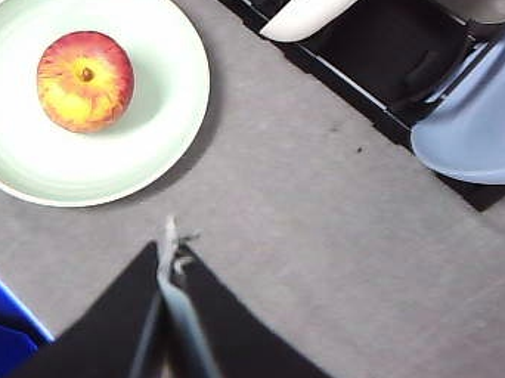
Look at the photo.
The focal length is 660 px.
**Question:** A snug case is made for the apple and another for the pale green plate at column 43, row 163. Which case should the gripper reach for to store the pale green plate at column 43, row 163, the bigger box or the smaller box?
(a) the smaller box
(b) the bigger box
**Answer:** (b) the bigger box

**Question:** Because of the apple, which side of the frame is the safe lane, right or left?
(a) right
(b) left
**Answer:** (a) right

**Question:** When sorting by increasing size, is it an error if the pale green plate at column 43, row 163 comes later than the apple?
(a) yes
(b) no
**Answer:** (b) no

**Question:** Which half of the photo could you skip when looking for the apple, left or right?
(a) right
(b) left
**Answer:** (a) right

